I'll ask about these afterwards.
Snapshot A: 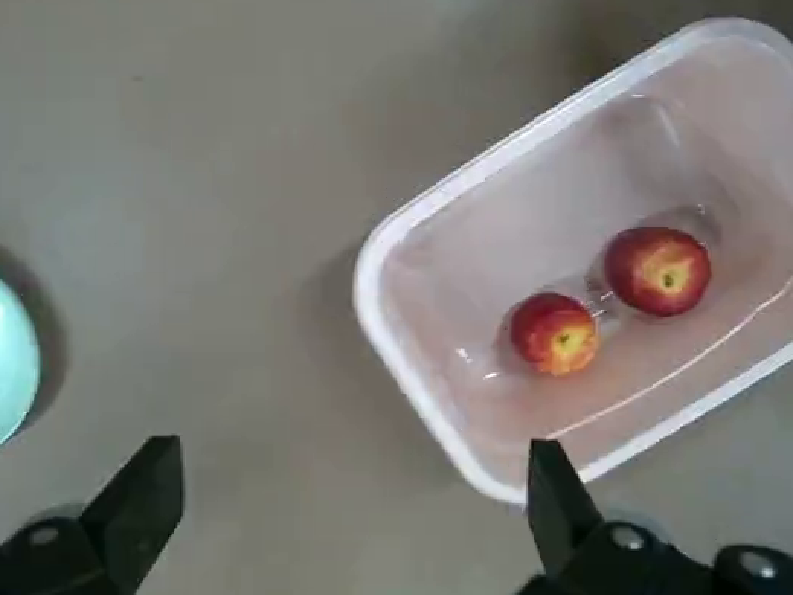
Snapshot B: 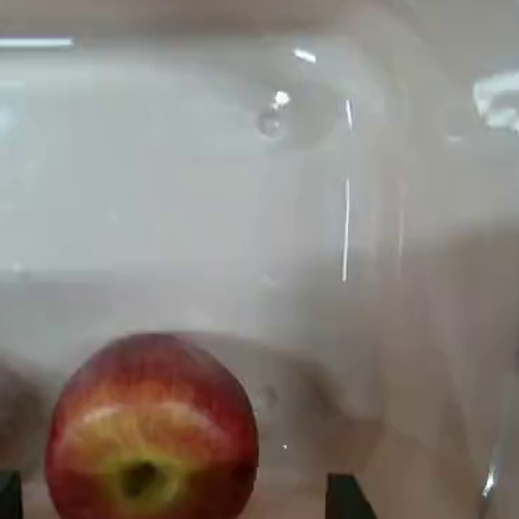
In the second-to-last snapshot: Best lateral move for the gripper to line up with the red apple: right.
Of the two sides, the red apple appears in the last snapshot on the left.
